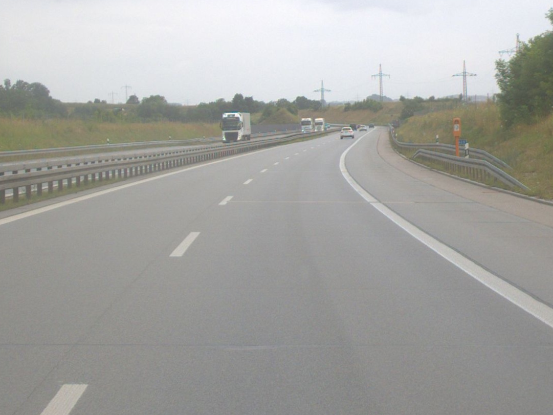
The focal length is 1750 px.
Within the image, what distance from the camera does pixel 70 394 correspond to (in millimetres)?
10339

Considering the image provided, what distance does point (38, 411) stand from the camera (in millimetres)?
9824

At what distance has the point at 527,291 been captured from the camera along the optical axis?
57.3 feet

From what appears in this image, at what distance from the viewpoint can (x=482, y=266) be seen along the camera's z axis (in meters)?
20.8

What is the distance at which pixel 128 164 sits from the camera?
198ft

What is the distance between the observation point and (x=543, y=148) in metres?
73.7
